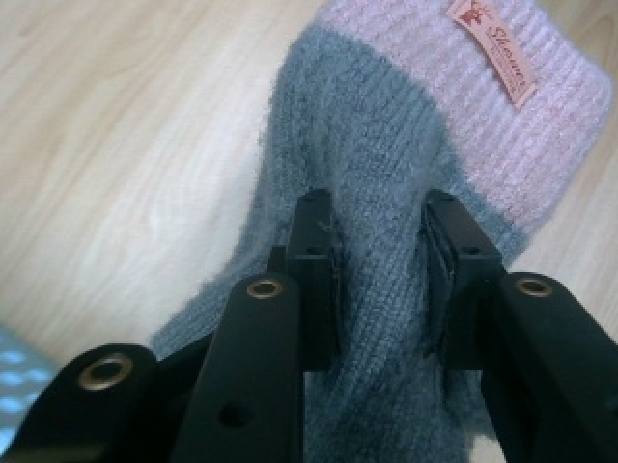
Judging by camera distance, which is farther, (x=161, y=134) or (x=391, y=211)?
(x=161, y=134)

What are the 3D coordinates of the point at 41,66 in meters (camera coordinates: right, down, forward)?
(-0.157, -0.098, 0.261)

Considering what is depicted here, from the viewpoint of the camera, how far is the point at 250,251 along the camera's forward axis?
20.7 cm

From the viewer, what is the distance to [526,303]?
67 millimetres

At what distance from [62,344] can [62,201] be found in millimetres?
76

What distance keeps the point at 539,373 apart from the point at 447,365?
30 millimetres

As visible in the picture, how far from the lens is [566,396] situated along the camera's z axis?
0.162 feet

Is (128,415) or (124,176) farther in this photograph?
(124,176)

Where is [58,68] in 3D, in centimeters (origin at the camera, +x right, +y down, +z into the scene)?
(-14.6, -9.6, 26.0)

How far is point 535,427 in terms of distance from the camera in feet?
0.191

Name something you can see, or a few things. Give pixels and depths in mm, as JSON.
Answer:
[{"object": "grey sock", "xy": [373, 222], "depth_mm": 93}, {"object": "pink ribbed cuff", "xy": [518, 116], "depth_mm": 125}]

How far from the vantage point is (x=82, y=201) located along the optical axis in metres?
0.239

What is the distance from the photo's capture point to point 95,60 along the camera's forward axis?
259 mm

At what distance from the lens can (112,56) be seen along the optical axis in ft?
0.850

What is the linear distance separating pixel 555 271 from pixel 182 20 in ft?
0.848

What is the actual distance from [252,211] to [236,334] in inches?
6.52

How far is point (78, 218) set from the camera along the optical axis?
0.776 feet

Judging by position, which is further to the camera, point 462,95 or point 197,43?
point 197,43
